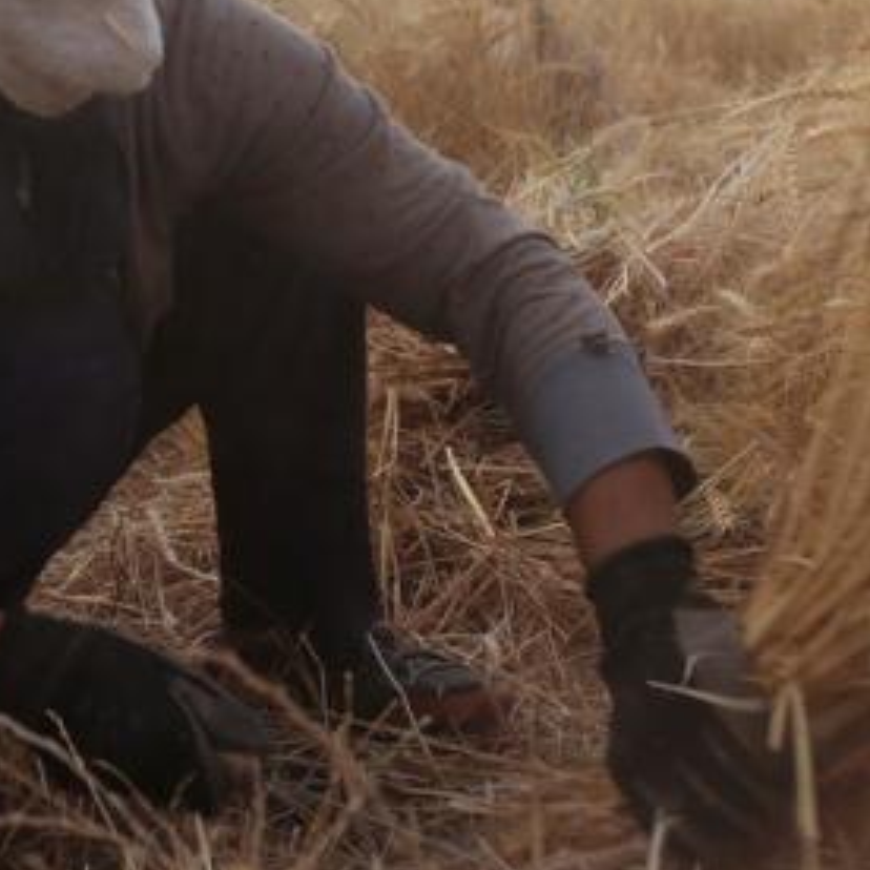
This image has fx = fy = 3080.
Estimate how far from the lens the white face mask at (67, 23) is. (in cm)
It's roughly 162.3 cm from the lens.
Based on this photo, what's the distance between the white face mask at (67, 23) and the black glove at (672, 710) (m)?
The distance is about 0.485 m.
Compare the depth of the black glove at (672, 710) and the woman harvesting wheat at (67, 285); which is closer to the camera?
Pretty sure it's the black glove.
